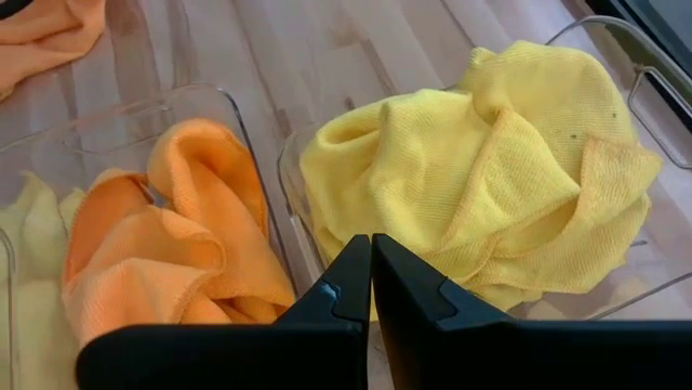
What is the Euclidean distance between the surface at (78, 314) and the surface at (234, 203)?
0.115 m
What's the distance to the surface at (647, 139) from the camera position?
0.315 m
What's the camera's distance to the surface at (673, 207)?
0.293 m
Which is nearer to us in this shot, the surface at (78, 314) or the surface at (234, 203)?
the surface at (78, 314)
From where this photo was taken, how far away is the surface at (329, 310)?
0.061 m
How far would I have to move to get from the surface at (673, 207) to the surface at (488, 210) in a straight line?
0.219 m
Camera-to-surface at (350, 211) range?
0.227 m
